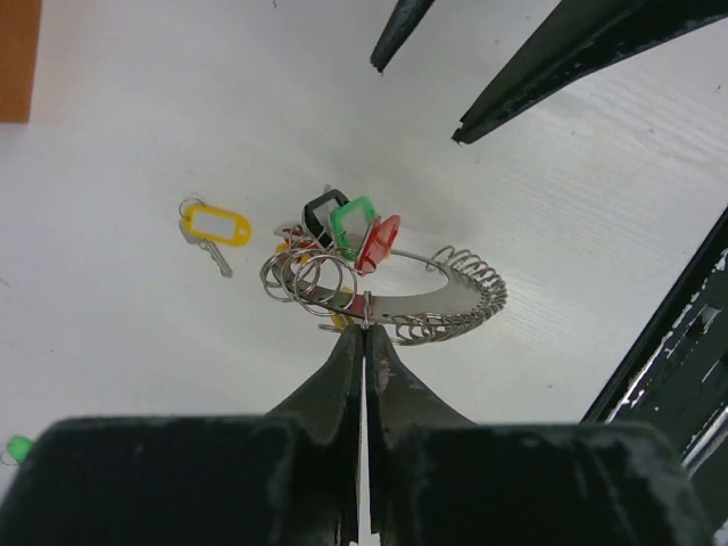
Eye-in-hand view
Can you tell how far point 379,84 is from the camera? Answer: That's 27.2 centimeters.
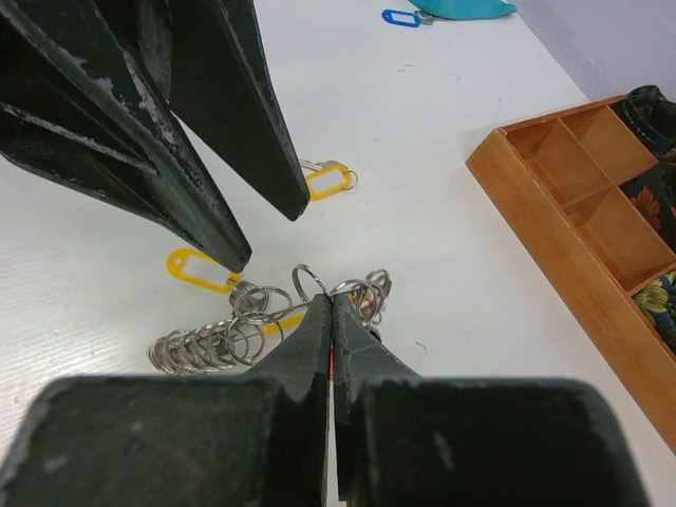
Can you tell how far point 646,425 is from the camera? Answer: That's 31.7 centimeters.
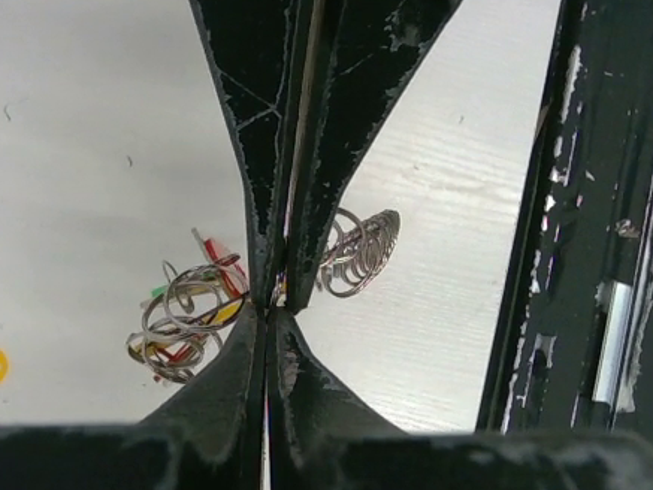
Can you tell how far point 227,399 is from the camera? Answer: That's 8.5 centimeters.
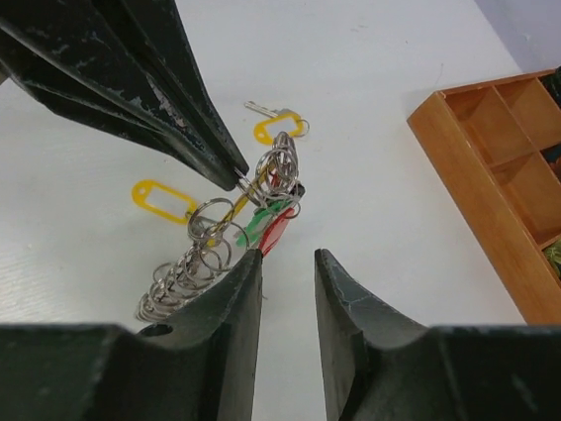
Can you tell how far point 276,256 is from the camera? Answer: That's 29.6 centimeters.
